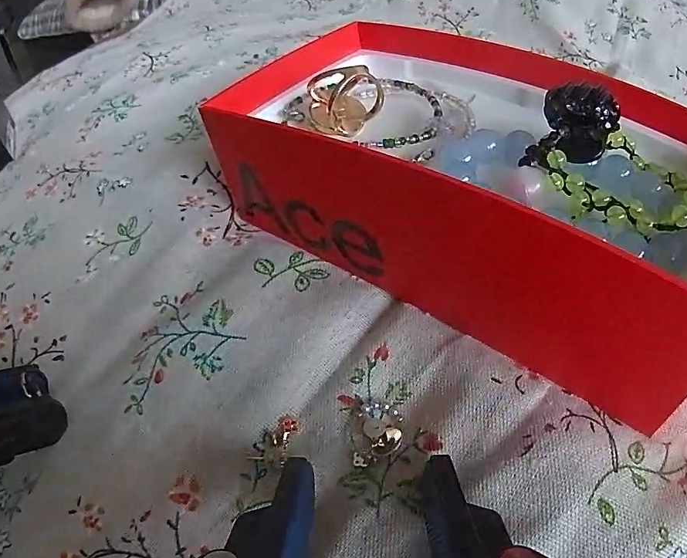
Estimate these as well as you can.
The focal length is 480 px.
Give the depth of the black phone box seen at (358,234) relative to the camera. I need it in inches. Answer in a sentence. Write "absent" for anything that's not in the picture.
absent
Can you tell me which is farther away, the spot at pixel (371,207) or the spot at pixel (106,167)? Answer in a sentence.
The spot at pixel (106,167), it's more distant.
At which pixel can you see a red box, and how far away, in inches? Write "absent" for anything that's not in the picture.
(510,271), 4.5 inches
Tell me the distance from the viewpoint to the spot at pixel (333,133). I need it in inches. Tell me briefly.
Estimated at 6.7 inches.
